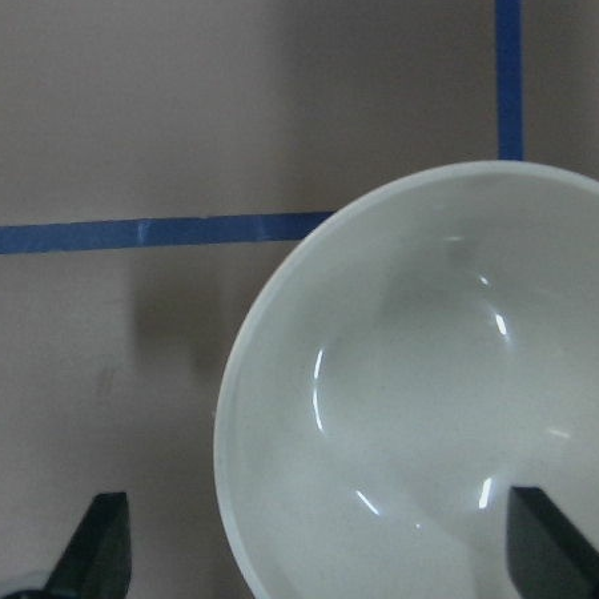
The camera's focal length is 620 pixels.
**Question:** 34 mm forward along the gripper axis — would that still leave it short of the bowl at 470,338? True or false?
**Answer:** true

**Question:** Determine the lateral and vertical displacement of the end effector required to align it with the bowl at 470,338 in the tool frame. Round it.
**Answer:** 6 cm to the right, 3 cm up

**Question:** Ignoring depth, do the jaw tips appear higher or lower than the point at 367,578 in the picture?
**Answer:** higher

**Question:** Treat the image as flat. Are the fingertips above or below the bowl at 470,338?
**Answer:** below

